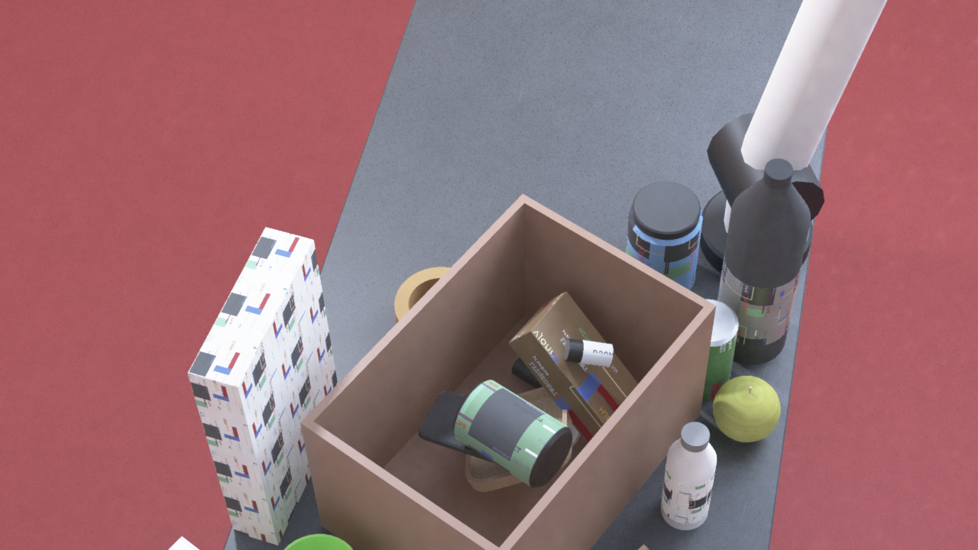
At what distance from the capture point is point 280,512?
1.89 meters

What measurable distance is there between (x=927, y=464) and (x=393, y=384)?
1.44m

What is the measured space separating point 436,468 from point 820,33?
652 mm

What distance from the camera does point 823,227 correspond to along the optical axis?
3311 mm

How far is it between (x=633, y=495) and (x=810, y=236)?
0.42m

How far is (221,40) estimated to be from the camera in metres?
3.65

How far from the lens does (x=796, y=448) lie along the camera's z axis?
301.4cm

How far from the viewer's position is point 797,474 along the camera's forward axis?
2.98m

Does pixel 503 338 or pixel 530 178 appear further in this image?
pixel 530 178

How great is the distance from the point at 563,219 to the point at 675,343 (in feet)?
0.67

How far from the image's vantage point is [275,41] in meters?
3.64

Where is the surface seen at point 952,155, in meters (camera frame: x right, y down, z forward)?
(0.929, -0.240, 3.414)

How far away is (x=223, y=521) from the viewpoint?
2951 mm

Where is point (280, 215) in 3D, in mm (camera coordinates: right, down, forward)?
(-411, -118, 3357)

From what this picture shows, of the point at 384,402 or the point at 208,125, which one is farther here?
the point at 208,125

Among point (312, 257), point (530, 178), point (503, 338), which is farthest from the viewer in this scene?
point (530, 178)

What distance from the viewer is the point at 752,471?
77.01 inches
